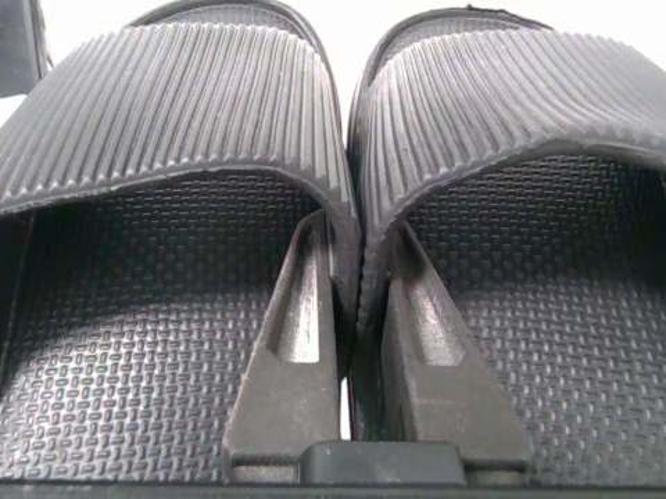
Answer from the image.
**Question:** what is distance of pixel (x=236, y=236) to the camera
**Answer:** 126mm.

**Question:** how far away is pixel (x=217, y=214) from the camera in this shot
**Answer:** 127mm.

**Question:** Compute the depth of pixel (x=226, y=280) in camera coordinates.
**Answer:** 122mm.

**Question:** If I drew a straight line from pixel (x=496, y=254) to pixel (x=236, y=236), how long would it be?
**Answer:** 72mm.

